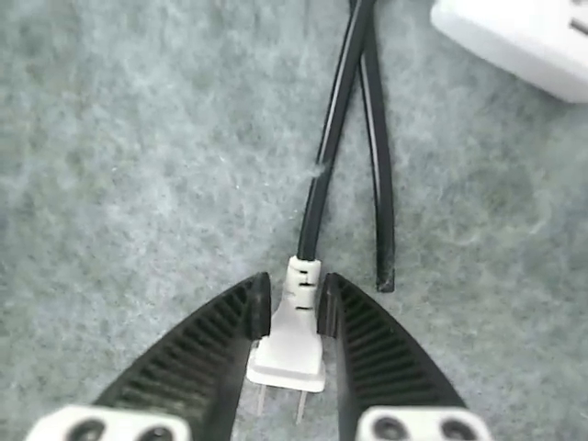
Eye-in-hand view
point column 540, row 69 or point column 542, row 367 nearer to camera
point column 540, row 69
Guess how far point column 431, row 168 is from the lens. Report lengths in metres.
0.120
Please tell me the depth of point column 570, row 129 as seen from the camera. Report lengths in metres.
0.117
distance point column 414, row 84 and point column 308, row 192
Report lengths in metres.
0.042
Distance of point column 570, row 129 relative to point column 542, row 367, in metres?
0.076
